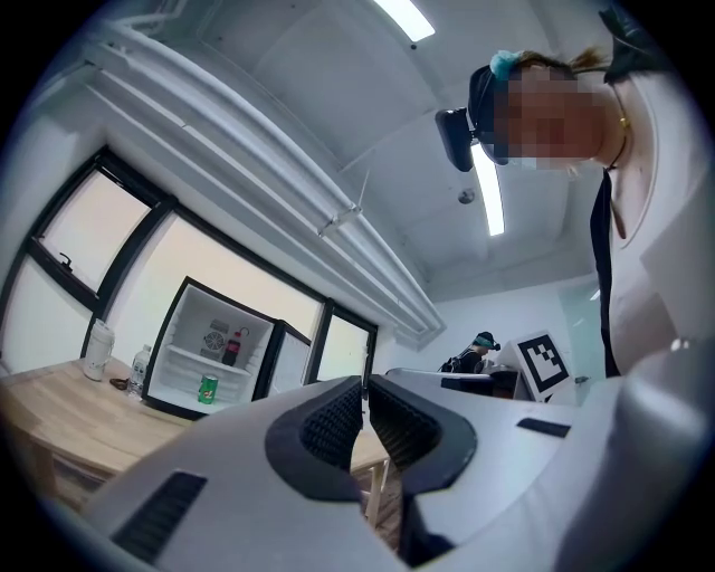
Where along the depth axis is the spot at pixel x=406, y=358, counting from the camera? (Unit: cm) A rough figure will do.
241 centimetres
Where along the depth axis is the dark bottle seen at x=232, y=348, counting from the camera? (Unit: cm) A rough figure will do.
63 centimetres
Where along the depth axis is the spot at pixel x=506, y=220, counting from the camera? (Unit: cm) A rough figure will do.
193 centimetres
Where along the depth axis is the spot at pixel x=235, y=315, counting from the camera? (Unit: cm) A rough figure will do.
67 centimetres
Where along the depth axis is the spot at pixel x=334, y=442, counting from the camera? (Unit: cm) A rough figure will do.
7 centimetres
